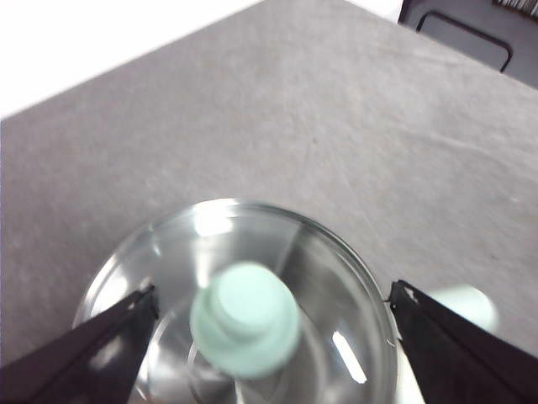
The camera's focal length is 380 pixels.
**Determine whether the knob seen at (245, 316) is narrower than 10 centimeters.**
yep

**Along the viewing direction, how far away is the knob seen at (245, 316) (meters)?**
about 0.153 meters

